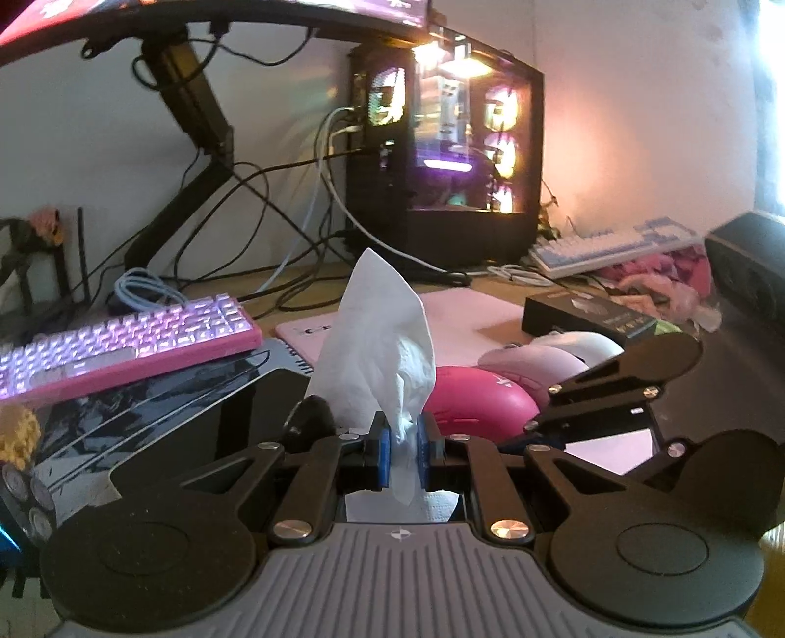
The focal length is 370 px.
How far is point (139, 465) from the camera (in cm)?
16.3
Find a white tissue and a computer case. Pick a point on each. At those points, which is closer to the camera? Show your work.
White tissue: at (377, 362), depth ~ 14.8 cm
Computer case: at (445, 178), depth ~ 59.8 cm
Depths: 14.8 < 59.8
Closer: white tissue
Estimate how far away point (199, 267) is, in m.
0.560
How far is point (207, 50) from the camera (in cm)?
41.1
